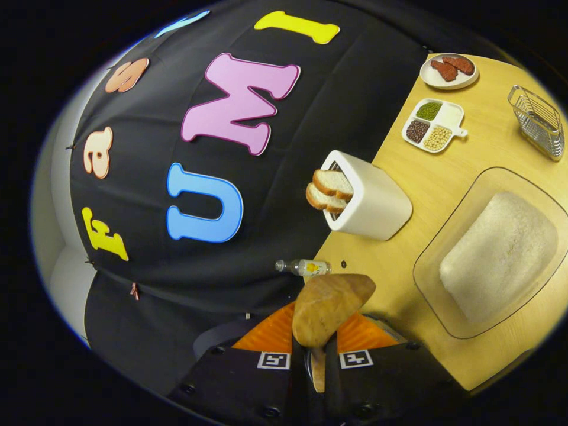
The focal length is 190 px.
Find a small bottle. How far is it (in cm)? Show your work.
Position in the image: (303, 267)
Opposite edges: (275, 267), (329, 267)
Span in pixels = 329 − 275 = 54 px
Physical span ≈ 19.5 cm
Depth = focal length × physical span ÷ span in pixels = 190 × 19.5 ÷ 54 = 68.6 cm
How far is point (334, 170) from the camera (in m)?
0.440
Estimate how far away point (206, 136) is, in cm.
47.9
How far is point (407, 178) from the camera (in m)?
0.425
